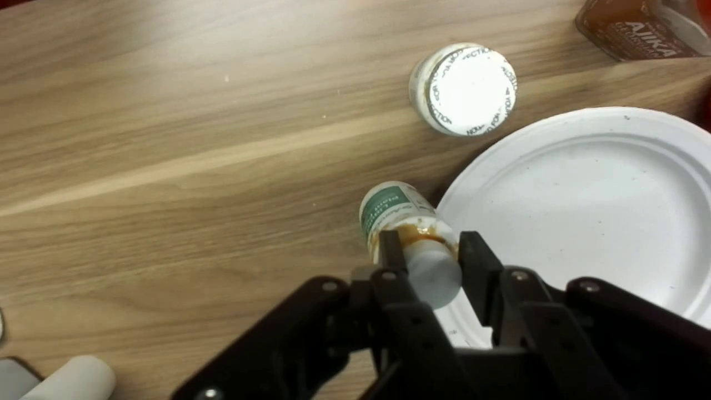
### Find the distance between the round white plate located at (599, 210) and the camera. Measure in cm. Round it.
28

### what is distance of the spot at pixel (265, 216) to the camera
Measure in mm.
300

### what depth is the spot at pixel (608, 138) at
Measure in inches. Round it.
10

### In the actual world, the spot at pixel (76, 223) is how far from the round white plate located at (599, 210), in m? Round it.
0.38

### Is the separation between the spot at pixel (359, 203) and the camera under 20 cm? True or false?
false

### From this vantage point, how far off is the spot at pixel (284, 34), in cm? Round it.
26

